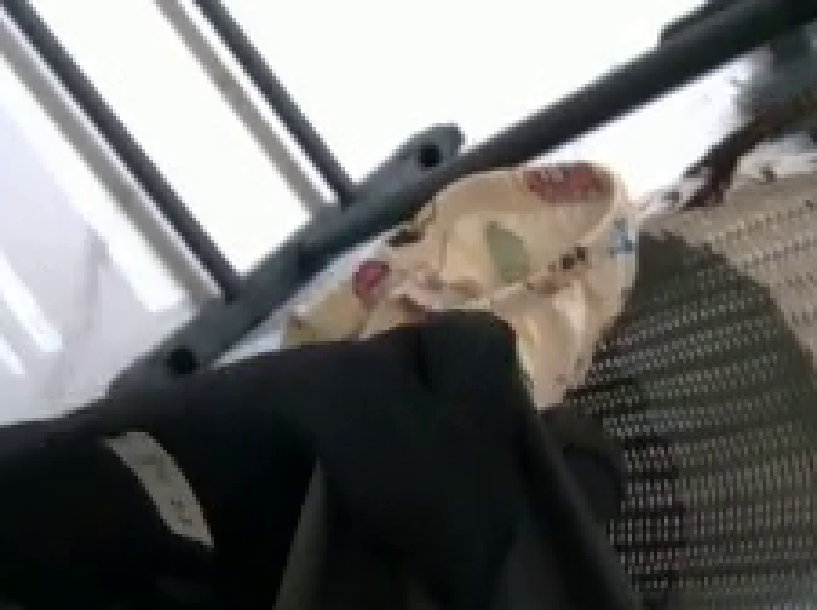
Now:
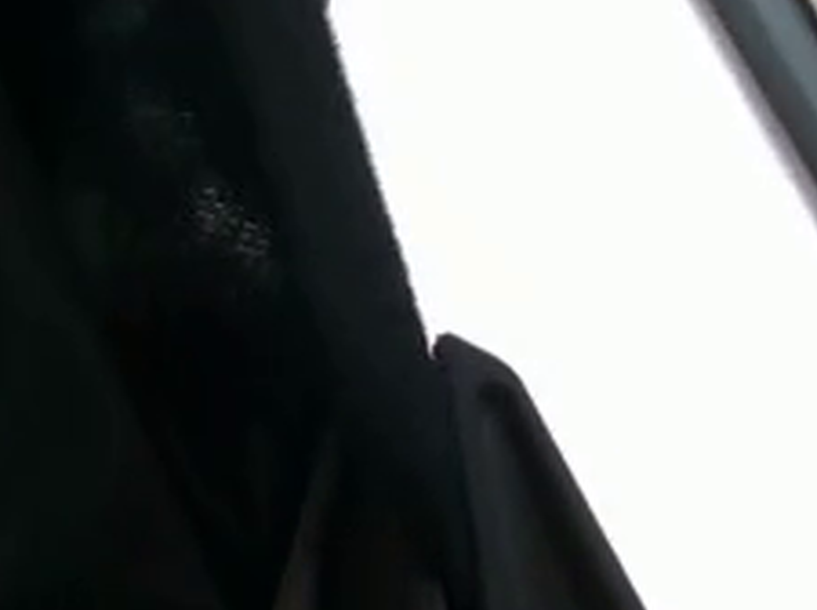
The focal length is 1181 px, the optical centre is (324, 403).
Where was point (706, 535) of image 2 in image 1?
[448, 33]
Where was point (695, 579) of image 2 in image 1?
[440, 79]
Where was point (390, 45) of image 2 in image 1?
out of view
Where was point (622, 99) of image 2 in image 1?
out of view
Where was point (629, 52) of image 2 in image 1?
out of view
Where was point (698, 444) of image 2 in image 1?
out of view
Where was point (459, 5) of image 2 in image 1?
out of view
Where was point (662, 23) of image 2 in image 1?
out of view
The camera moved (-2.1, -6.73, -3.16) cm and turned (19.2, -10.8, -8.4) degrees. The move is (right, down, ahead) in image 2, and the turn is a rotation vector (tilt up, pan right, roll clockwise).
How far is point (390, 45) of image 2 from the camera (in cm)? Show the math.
Same point in image 1: out of view, so can't triangulate
Depth by eye ≈ 125.1 cm
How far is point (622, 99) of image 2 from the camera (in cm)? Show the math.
Same point in image 1: out of view, so can't triangulate
Depth by eye ≈ 135.9 cm
